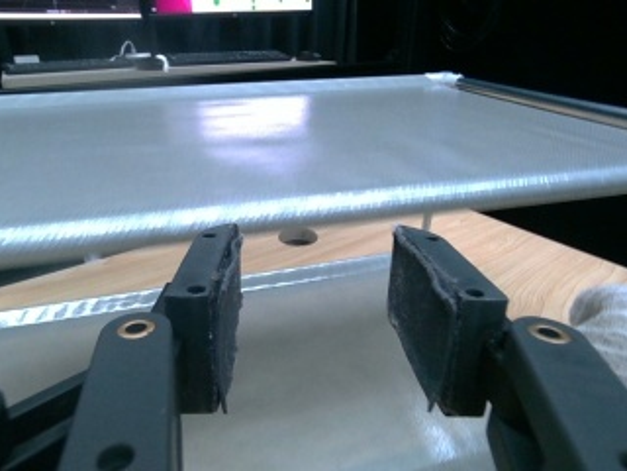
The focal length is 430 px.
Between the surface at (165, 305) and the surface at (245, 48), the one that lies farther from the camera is the surface at (245, 48).
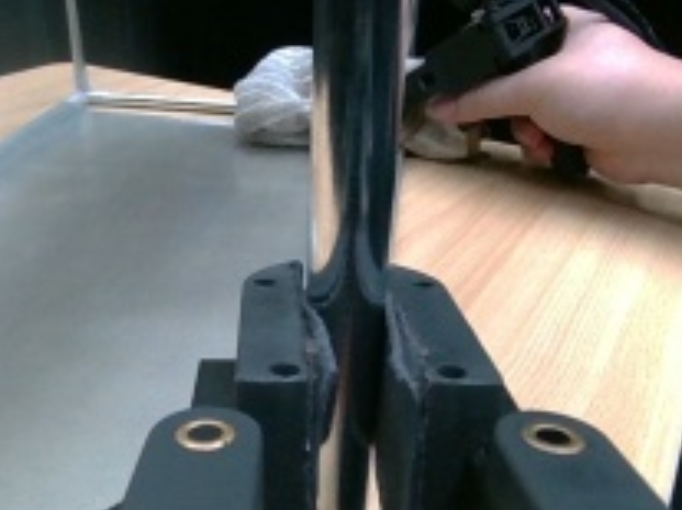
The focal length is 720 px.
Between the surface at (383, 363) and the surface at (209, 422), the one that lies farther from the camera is the surface at (383, 363).
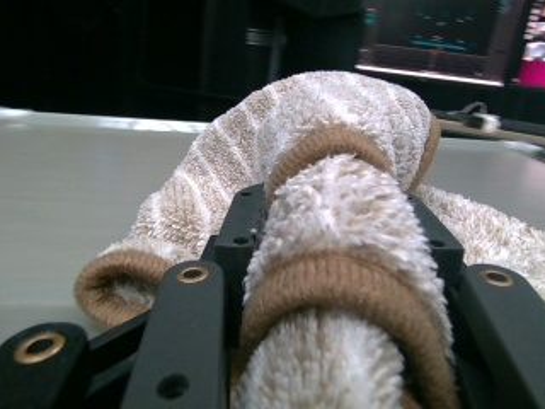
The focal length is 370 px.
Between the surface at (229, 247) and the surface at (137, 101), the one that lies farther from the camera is the surface at (137, 101).
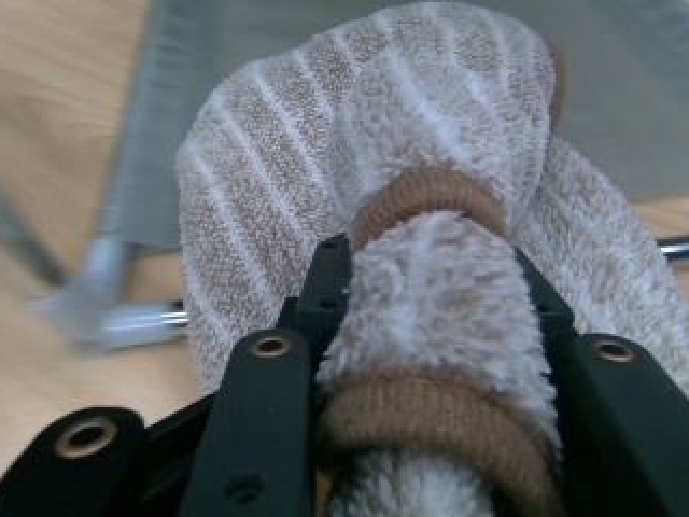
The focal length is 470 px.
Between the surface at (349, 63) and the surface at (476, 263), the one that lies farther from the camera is the surface at (349, 63).
